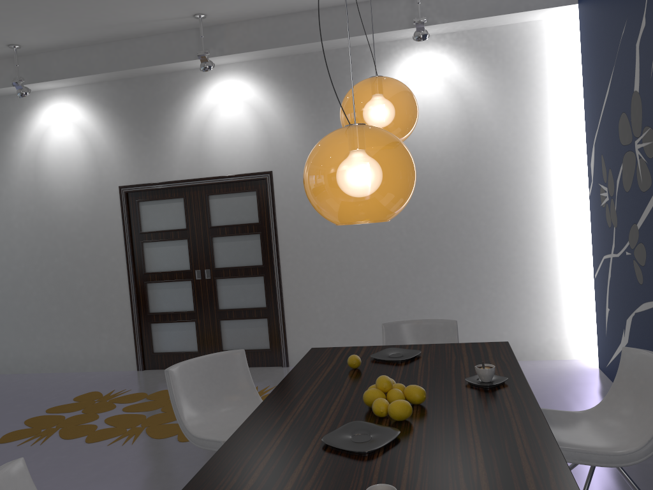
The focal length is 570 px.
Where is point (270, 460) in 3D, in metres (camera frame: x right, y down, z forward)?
(-0.18, 0.70, 1.84)

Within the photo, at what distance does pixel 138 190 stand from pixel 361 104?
4.33 metres

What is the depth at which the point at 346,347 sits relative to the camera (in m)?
3.30

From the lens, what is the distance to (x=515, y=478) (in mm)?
1587

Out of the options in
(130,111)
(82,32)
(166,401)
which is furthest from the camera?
(130,111)

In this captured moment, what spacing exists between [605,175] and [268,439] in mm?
3628

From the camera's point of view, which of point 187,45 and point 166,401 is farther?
point 187,45

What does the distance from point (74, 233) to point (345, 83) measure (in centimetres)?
345

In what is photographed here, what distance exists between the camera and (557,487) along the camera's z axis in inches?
59.8

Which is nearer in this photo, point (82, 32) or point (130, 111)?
point (82, 32)

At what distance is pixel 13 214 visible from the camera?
650 centimetres

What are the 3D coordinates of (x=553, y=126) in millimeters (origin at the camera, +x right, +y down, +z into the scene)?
(2121, -1104, 5276)

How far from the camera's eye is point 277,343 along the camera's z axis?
5990 mm

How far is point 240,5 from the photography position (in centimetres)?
509

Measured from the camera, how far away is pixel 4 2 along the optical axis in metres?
4.62

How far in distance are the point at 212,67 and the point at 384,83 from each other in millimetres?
3305

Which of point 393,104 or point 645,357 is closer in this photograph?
point 393,104

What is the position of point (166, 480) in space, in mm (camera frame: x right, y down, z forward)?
(-995, 1463, 3521)

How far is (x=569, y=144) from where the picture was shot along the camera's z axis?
17.3 feet

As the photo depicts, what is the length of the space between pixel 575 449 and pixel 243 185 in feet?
14.2

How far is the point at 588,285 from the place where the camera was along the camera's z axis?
17.4 feet

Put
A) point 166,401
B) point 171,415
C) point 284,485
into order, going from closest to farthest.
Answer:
point 284,485, point 171,415, point 166,401

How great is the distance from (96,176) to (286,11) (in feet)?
9.04
